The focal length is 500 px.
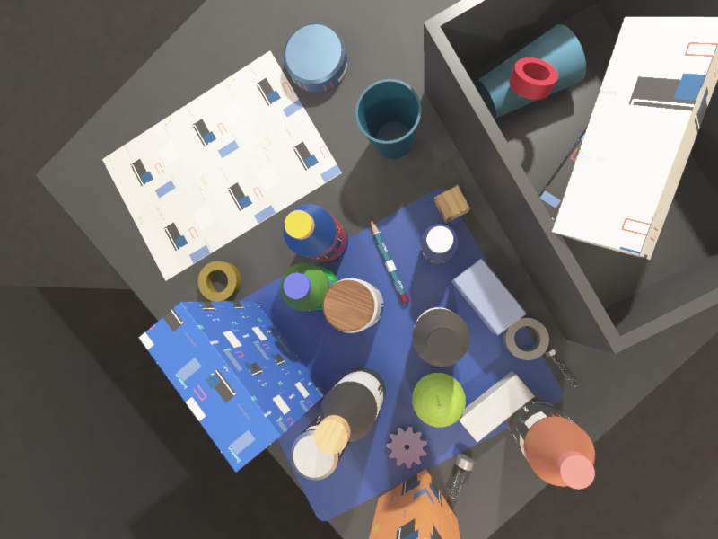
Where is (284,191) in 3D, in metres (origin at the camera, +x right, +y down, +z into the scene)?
(-0.104, -0.109, 0.698)

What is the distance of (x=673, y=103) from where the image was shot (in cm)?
42.5

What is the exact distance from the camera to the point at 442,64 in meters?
0.523

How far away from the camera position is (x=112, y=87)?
1.417 m

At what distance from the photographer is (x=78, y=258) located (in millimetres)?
1399

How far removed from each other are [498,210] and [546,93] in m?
0.144

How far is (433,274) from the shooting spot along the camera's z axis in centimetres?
66.3

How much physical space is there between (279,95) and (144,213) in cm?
26.1

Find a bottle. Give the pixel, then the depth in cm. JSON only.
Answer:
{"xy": [553, 444], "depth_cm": 48.7}

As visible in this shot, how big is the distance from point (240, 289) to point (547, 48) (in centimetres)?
49.9

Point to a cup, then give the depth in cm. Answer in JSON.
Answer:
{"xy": [545, 49], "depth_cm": 58.9}

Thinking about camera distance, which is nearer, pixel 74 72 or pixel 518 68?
pixel 518 68

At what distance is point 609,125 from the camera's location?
454mm

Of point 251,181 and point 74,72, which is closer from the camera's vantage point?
point 251,181

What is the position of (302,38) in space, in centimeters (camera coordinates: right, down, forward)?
(-7.6, -31.3, 67.1)

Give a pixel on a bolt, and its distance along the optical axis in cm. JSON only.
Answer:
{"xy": [560, 366], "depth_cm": 62.6}

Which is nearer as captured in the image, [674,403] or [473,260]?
[473,260]

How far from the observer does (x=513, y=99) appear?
1.986ft

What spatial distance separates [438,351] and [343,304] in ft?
0.541

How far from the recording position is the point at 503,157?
49.3 cm
